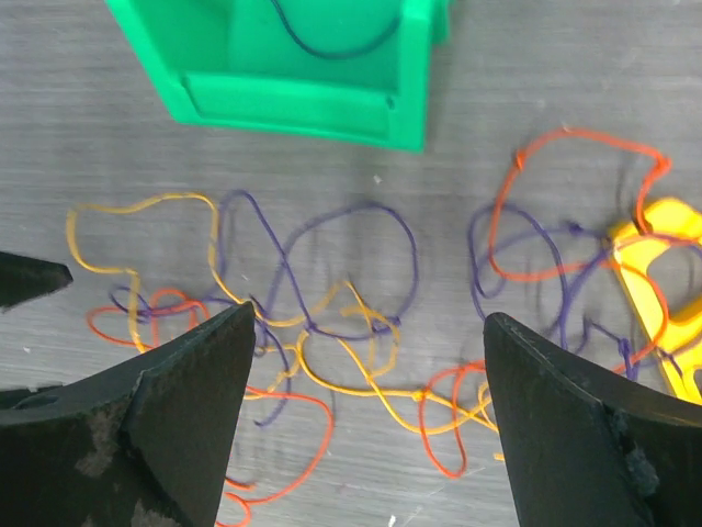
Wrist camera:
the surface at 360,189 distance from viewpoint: 247 mm
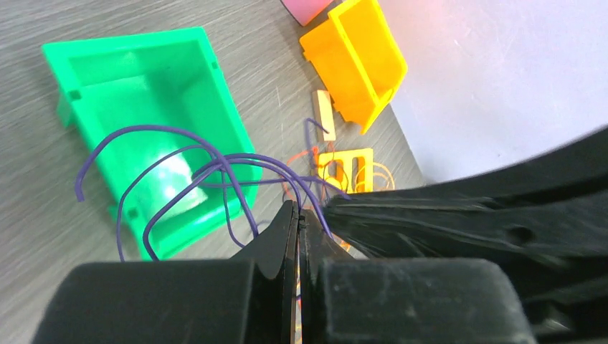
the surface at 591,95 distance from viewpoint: 466 mm
